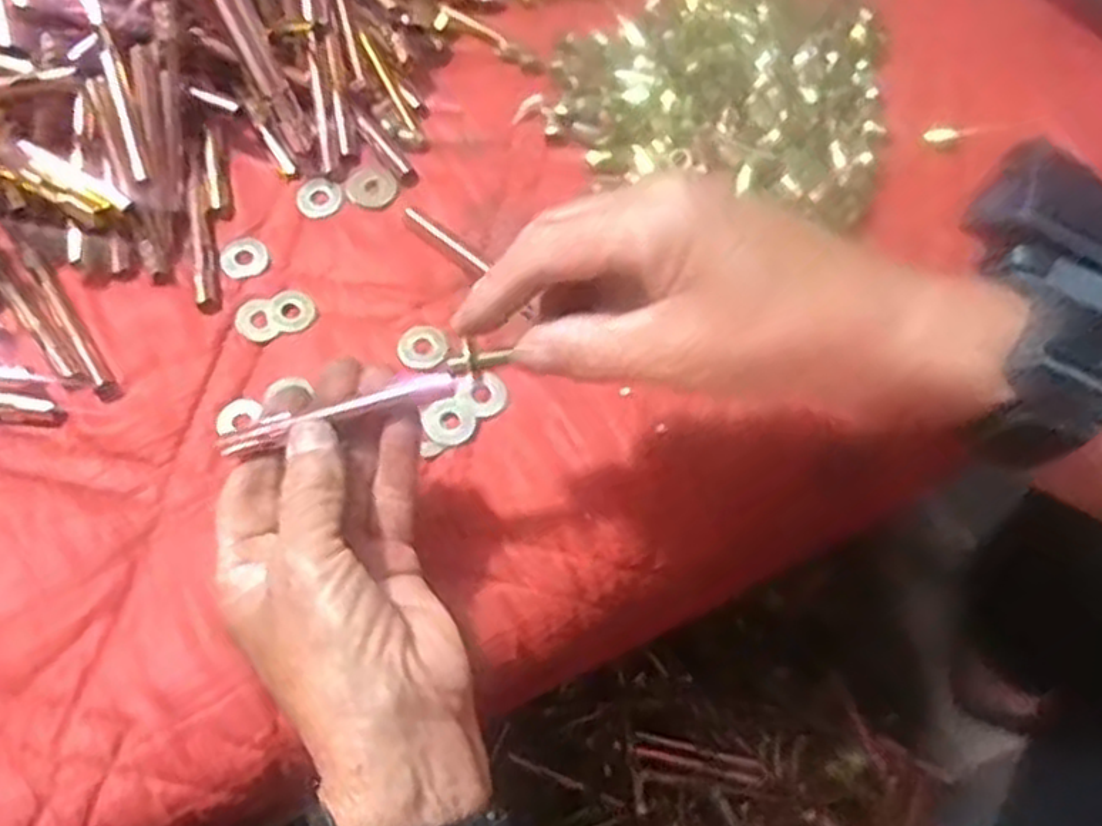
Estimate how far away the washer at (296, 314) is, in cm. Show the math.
Edge pixels: (271, 312), (318, 312)
Physical span ≈ 2.2 cm
Span in the image = 318 − 271 = 47 px
Focal length ≈ 980 px
Depth = focal length × physical span ÷ span in the image = 980 × 2.2 ÷ 47 = 45.9 cm
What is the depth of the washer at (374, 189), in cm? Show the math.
Edge pixels: (342, 186), (400, 186)
Physical span ≈ 2.8 cm
Span in the image = 400 − 342 = 58 px
Depth = focal length × physical span ÷ span in the image = 980 × 2.8 ÷ 58 = 47.3 cm
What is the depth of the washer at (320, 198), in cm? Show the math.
Edge pixels: (295, 199), (344, 199)
Physical span ≈ 2.4 cm
Span in the image = 344 − 295 = 49 px
Depth = focal length × physical span ÷ span in the image = 980 × 2.4 ÷ 49 = 48.0 cm
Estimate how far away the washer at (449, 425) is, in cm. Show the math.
Edge pixels: (420, 422), (478, 422)
Physical span ≈ 2.5 cm
Span in the image = 478 − 420 = 58 px
Depth = focal length × physical span ÷ span in the image = 980 × 2.5 ÷ 58 = 42.2 cm
